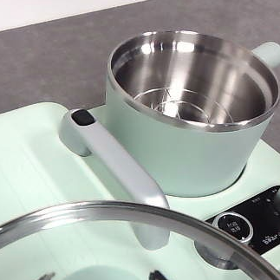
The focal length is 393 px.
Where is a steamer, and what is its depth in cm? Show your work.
Position in the image: (164, 158)
Edges: (107, 81), (256, 142)
Apparent size = √((256 − 107)² + (142 − 81)²) = 161 px
Real size ≈ 14.3 cm
Depth = focal length × real size / apparent size = 393 × 14.3 / 161 = 34.9 cm
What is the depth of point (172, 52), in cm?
41.3
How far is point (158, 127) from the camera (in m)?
0.32
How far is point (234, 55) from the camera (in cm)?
39.8
